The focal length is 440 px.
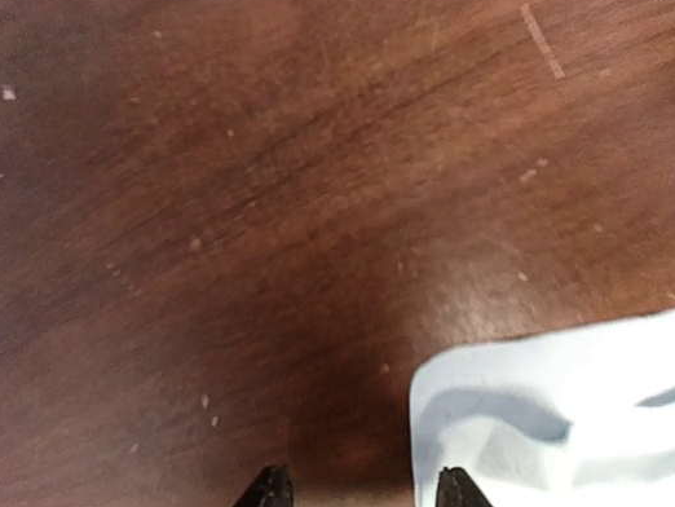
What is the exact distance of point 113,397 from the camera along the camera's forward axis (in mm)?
99

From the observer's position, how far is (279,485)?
0.277 feet

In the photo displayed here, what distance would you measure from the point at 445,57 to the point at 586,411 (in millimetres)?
95

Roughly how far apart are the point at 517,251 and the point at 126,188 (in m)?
0.088

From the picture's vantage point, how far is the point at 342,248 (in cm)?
9.1

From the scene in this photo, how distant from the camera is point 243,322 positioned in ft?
0.309

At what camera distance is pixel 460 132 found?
0.086 m

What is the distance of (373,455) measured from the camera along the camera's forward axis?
3.92 inches

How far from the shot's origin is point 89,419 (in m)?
0.100

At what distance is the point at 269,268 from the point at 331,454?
0.049 meters

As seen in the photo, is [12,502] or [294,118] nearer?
[294,118]

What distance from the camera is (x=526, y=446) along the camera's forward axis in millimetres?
98

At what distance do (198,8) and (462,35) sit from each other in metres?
0.058

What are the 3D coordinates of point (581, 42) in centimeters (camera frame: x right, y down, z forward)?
(5.6, -4.9, 8.2)

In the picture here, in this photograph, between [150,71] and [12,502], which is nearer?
[150,71]

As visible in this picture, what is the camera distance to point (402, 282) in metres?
0.092

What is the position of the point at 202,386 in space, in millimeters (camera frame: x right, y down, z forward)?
(-32, 31, 97)

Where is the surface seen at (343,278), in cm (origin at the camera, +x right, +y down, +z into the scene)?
(0.1, 0.5, 9.2)

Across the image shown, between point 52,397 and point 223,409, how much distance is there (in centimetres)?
5.2
